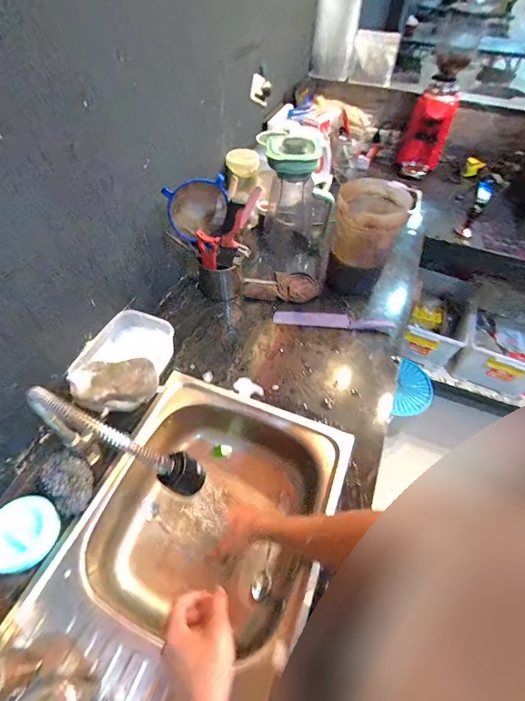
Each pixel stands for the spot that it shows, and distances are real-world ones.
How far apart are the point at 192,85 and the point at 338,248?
504 mm

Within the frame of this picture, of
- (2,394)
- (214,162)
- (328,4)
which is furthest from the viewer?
(328,4)

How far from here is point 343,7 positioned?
46.50 inches

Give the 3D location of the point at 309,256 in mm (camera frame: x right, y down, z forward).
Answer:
(146, -293, 1082)

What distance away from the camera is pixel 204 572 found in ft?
2.128

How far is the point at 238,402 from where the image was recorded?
0.723m

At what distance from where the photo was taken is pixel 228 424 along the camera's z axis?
2.599 feet

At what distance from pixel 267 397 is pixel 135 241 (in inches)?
16.92

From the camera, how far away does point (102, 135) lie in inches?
22.67

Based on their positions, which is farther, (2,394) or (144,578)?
(144,578)

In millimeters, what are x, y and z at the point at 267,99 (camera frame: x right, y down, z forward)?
(16, -785, 1087)

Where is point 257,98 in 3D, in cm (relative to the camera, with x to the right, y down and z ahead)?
(-1.4, -75.4, 104.1)

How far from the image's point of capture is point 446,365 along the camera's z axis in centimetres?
157.2

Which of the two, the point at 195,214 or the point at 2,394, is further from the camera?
the point at 195,214

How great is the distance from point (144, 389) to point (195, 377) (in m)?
0.150

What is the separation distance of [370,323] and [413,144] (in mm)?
983

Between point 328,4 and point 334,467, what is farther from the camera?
point 328,4

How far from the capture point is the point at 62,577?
53.4 cm

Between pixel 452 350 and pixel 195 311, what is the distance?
3.762 ft

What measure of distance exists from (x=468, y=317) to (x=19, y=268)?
1730mm

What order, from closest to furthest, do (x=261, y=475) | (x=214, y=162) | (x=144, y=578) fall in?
(x=144, y=578), (x=261, y=475), (x=214, y=162)

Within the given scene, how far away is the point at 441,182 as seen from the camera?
4.405ft

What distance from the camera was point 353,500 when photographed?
0.619m
